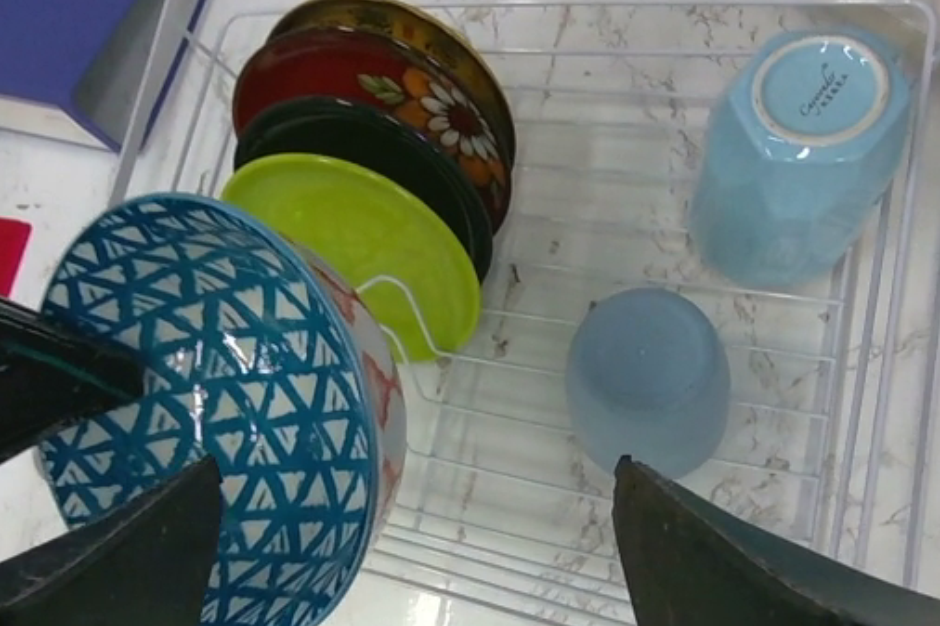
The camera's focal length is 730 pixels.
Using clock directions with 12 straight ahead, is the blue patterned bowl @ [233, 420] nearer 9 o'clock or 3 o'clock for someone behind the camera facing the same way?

9 o'clock

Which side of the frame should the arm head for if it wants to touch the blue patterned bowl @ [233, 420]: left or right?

left

